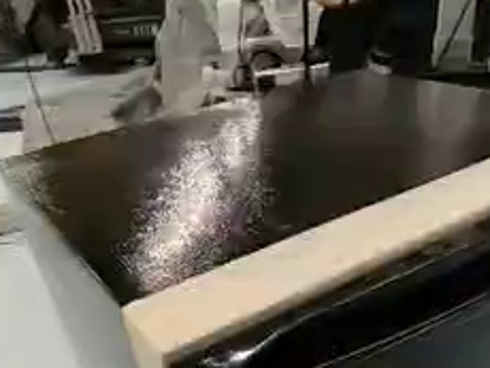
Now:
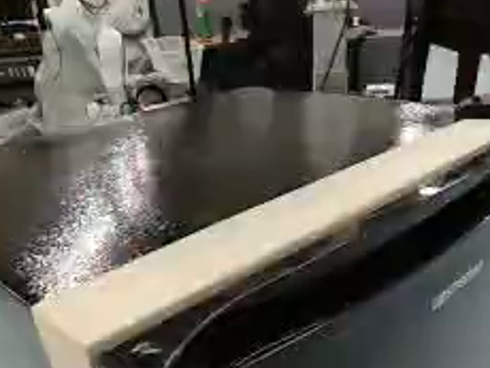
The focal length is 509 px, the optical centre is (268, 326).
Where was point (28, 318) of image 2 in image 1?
[119, 316]
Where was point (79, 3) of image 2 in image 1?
out of view
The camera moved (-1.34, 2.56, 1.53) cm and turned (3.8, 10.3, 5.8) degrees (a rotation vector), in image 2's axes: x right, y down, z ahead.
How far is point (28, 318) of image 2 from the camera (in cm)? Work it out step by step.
In image 1: (119, 316)
Lens distortion: small
Without the rotation = (119, 316) rotated by (-3.8, -10.3, -5.8) degrees = (14, 371)
Parallax in y = 371 - 318 = 53 px
Pixels from centre = 371 - 326 = 45 px
Depth = (focal length * move down - pixels from centre * move ahead) / parallax = (509 * 2.56 - 45 * 1.53) / 53 = (1303.04 - 68.85) / 53 = 1234.19 / 53 = 23.3 cm
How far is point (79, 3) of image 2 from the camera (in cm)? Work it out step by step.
In image 1: out of view, so can't triangulate
Estimated depth ≈ 212.2 cm
